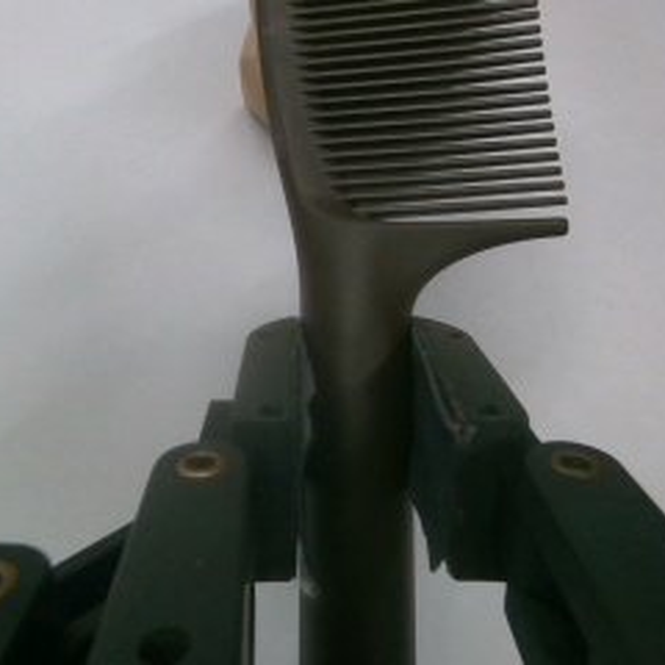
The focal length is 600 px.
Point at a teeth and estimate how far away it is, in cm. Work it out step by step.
Location: (419, 70)
Edge pixels: (310, 121), (543, 87)
Apparent size = √((543 − 310)² + (121 − 87)²) = 235 px
Physical size ≈ 3.7 cm
Depth = focal length × physical size ÷ apparent size = 600 × 3.7 ÷ 235 = 9.4 cm
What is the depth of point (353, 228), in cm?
8.7
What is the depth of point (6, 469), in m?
0.16
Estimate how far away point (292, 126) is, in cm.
9.2
